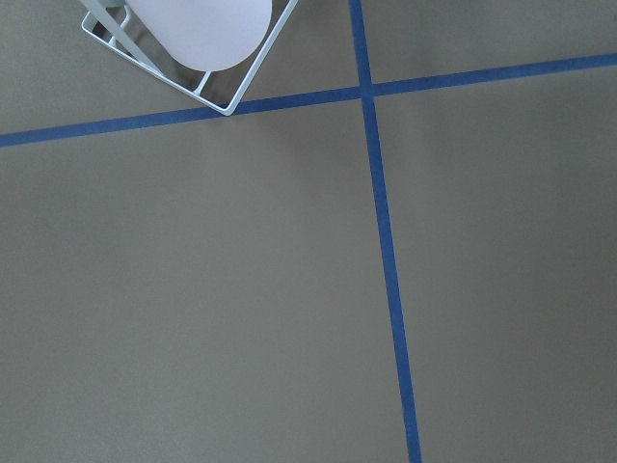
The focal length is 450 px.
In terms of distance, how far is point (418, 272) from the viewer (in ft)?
1.16

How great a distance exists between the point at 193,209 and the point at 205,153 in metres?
0.05

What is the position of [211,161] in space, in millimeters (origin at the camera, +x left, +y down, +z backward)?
(78, -58, -358)

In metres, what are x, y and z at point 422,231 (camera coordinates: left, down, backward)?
(-0.090, -0.002, -0.355)

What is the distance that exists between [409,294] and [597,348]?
154 mm

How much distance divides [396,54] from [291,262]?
18.5 cm

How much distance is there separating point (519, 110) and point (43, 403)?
445 mm

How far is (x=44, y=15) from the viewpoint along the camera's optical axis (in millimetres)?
360

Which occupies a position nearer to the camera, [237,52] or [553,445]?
[237,52]

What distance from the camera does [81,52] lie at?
360 mm

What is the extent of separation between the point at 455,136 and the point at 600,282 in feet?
0.53

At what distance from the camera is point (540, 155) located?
0.35 m

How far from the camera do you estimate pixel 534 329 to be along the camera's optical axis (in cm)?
35.3

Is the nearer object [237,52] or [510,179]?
[237,52]

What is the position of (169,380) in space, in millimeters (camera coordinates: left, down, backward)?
(111, 116, -357)

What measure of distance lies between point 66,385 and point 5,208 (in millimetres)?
150

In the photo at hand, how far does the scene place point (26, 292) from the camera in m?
0.36

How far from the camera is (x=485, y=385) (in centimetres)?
35.4

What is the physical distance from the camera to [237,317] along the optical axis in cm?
35.6

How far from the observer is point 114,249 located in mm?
358

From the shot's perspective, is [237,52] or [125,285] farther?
[125,285]
